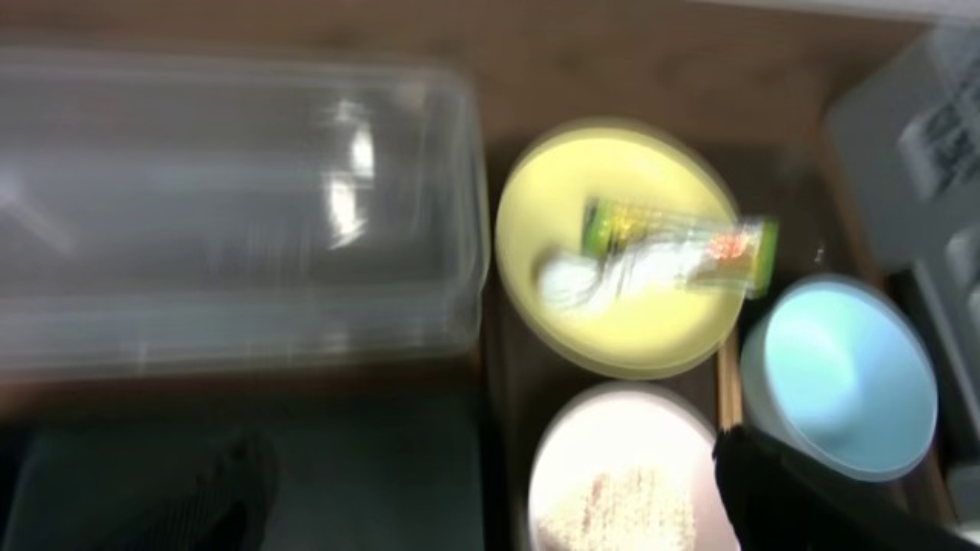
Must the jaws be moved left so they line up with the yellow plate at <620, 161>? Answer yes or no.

no

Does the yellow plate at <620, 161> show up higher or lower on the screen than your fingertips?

higher

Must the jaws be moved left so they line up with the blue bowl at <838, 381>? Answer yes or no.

no

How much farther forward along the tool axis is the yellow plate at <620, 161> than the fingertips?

0.314 m

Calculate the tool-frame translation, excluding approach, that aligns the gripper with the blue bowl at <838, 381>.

0.249 m to the right / 0.153 m down

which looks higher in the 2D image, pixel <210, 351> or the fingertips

pixel <210, 351>

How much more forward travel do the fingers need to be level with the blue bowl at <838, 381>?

0.217 m

